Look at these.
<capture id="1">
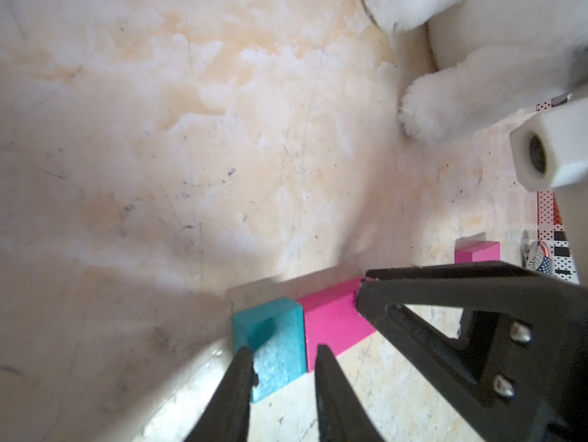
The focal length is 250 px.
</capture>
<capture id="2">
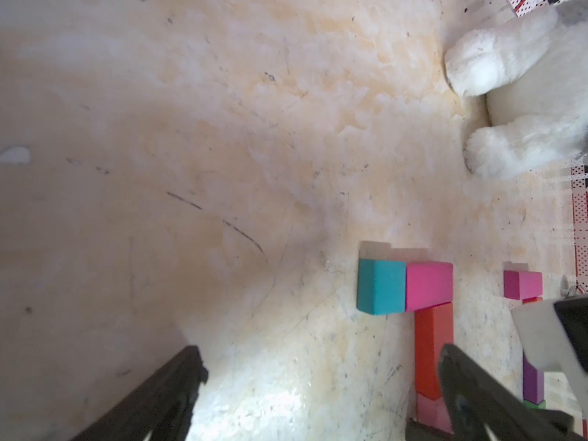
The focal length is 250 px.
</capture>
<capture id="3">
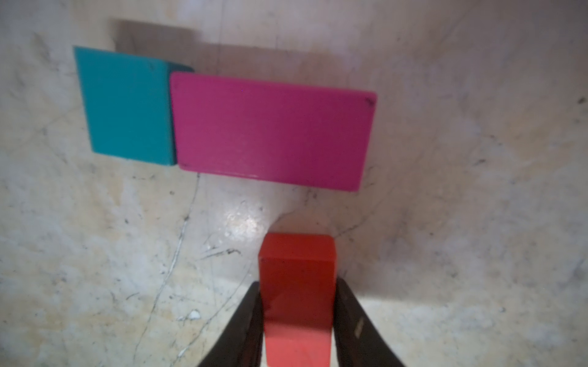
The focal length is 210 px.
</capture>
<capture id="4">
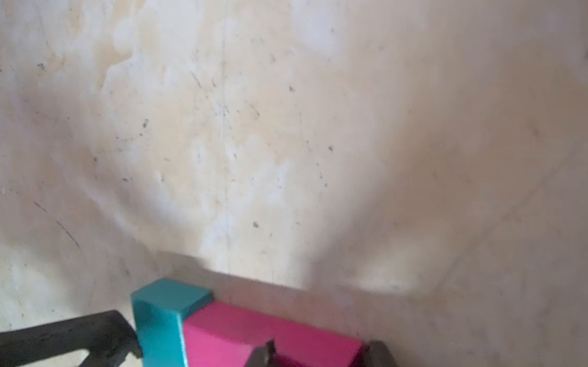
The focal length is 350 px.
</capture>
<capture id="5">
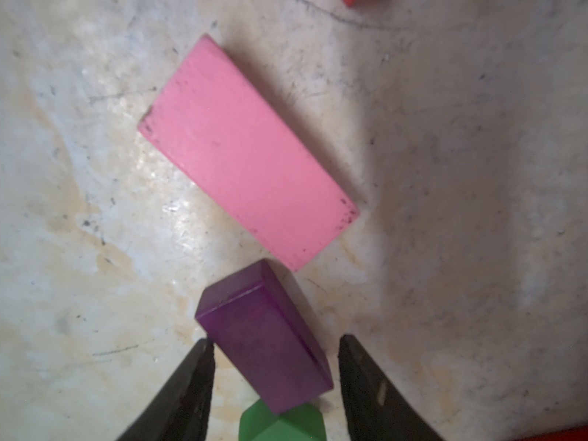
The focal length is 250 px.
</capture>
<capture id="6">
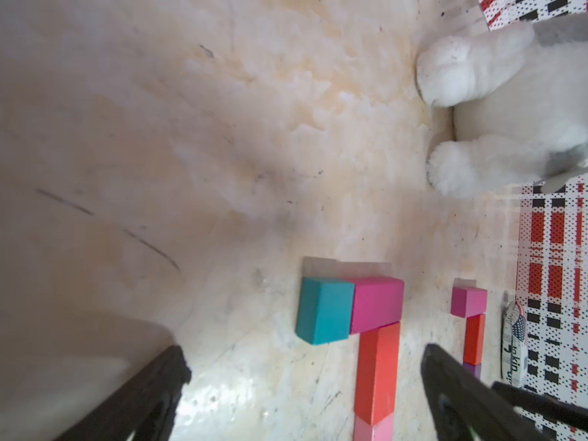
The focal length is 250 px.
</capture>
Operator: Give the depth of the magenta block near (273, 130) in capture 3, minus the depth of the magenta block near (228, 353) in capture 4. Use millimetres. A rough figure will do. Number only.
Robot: -49
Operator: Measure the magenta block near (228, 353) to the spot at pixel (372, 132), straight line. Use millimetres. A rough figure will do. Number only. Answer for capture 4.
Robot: 78
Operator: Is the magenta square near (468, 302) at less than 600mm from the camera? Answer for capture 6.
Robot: yes
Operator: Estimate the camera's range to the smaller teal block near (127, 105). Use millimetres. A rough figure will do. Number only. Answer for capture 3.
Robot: 66
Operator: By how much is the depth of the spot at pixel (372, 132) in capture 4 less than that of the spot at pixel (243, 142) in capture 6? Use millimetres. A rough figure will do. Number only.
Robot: 25
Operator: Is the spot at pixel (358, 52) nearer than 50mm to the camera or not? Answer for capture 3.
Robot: no
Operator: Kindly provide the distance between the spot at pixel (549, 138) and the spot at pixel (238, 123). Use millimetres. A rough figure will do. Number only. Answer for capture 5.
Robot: 108
